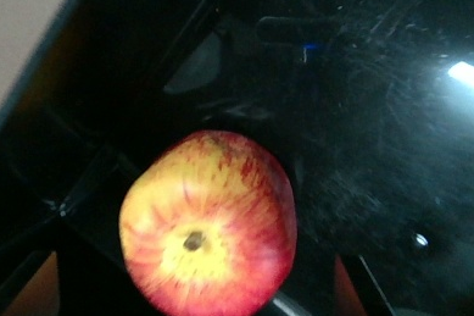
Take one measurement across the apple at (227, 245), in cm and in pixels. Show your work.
Actual size ~ 6.5 cm
Opposite edges: (149, 167), (274, 292)
Apparent size = sqrt((274 - 149)**2 + (292 - 167)**2) = 177 px
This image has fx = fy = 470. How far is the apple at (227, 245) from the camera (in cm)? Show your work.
Depth = focal length * actual size / apparent size = 470 * 6.5 / 177 = 17.3 cm
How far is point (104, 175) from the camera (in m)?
0.247
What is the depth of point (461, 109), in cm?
20.8
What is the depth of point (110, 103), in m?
0.214
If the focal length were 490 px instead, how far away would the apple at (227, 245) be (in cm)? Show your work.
Depth = focal length * actual size / apparent size = 490 * 6.5 / 177 = 18.0 cm
